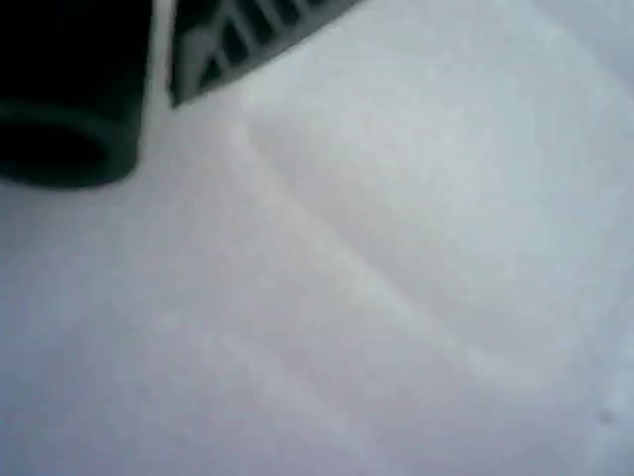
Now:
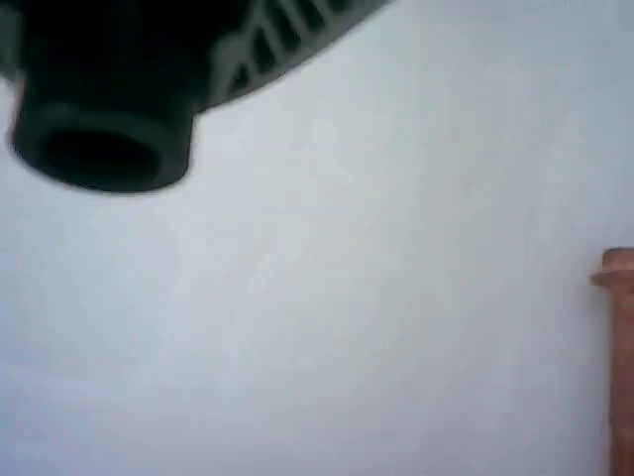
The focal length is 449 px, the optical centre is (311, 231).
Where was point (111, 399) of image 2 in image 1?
out of view
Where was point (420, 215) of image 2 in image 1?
out of view
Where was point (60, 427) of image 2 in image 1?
out of view
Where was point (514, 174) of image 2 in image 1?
out of view
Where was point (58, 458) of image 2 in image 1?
out of view
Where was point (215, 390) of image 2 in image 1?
out of view
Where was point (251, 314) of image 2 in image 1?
out of view
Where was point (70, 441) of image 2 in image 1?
out of view
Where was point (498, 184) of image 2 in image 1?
out of view
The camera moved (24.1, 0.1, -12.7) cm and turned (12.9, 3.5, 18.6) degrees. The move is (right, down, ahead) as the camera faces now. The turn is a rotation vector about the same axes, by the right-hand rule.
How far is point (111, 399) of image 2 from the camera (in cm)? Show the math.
Match in image 1: out of view, so can't triangulate
Depth by eye ≈ 28.1 cm
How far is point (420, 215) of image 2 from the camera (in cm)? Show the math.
Match in image 1: out of view, so can't triangulate
Depth by eye ≈ 26.6 cm
